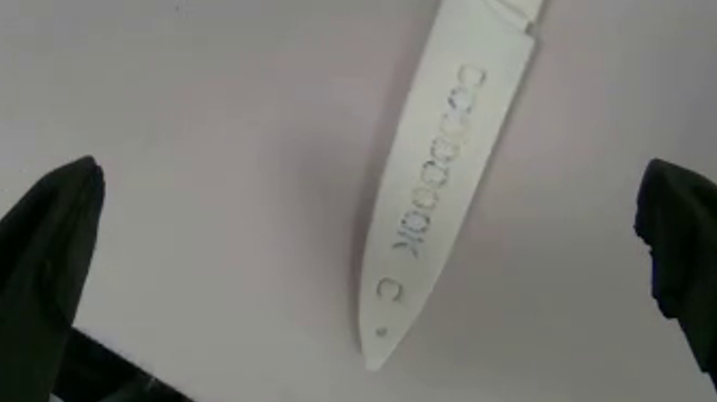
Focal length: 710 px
Next, the distance between the spot at pixel (390, 95) and the spot at pixel (246, 254).
(1) 15 centimeters (2) 9 centimeters (3) 6 centimeters
Answer:
3
Can you tell how far the spot at pixel (311, 381) is from the camera?
(1) 43 centimeters (2) 5 centimeters (3) 10 centimeters (4) 20 centimeters
Answer:
4
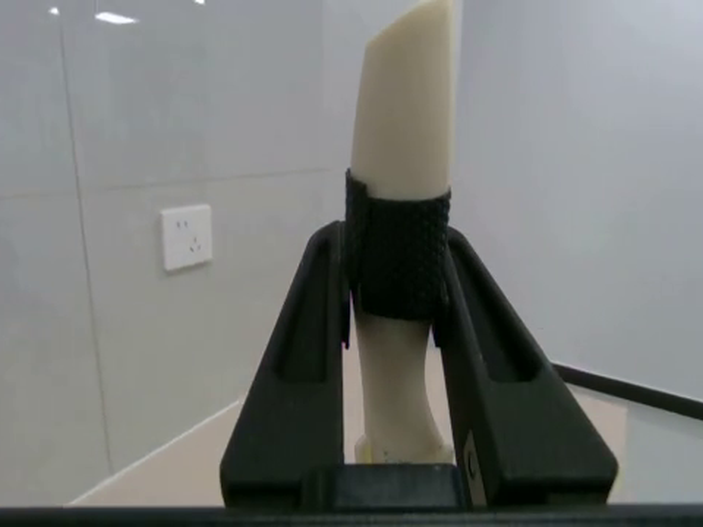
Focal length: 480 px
Next, the distance between the spot at pixel (573, 189) and the spot at pixel (404, 362).
(1) 193 centimeters (2) 891 centimeters (3) 1916 centimeters (4) 415 centimeters
Answer:
1
Can you tell how far the spot at pixel (568, 251) is from the camera?
(1) 97 centimeters (2) 188 centimeters (3) 365 centimeters
Answer:
2
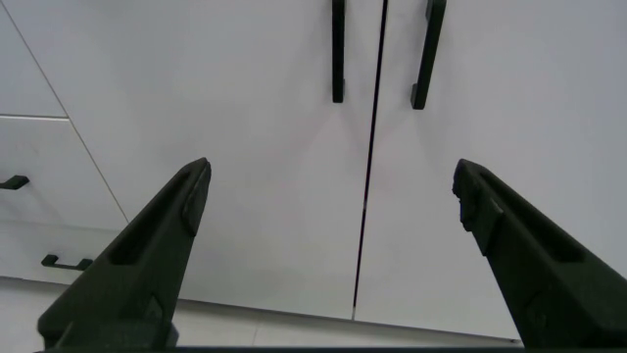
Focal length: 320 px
Next, the distance between the spot at pixel (55, 146) and the spot at pixel (21, 280).
(1) 87 centimeters (2) 61 centimeters
Answer:
2
Can you tell how far the spot at pixel (93, 298) is from the camera?
(1) 7 centimeters (2) 14 centimeters
Answer:
1
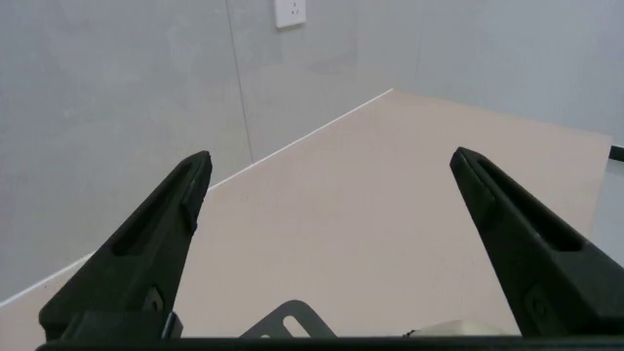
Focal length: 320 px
Next, the distance between the spot at pixel (508, 148) and the spot at pixel (98, 161).
(1) 87 centimeters (2) 273 centimeters (3) 186 centimeters (4) 127 centimeters
Answer:
1
Can you tell how far the spot at pixel (508, 148) is from the camera?
(1) 41 centimeters (2) 152 centimeters (3) 79 centimeters
Answer:
3
